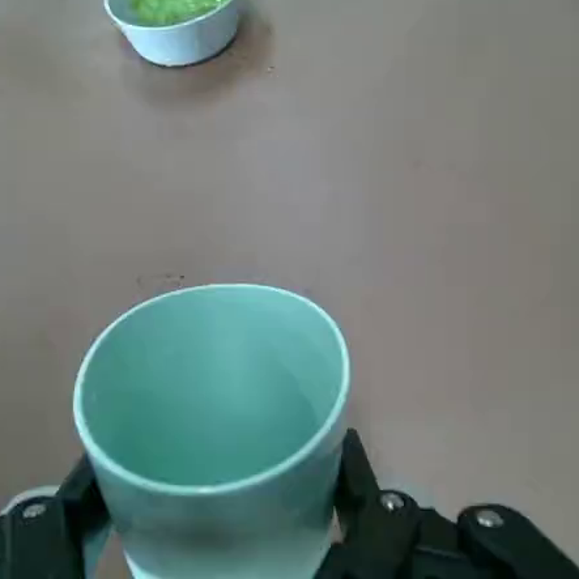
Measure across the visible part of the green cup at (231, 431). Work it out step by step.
Actual size ≈ 5.7 cm
Endpoints: (79, 431), (344, 431)
Apparent size = 344 − 79 = 265 px
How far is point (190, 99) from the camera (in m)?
0.420
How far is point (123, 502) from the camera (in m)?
0.104
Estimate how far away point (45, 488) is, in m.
0.274
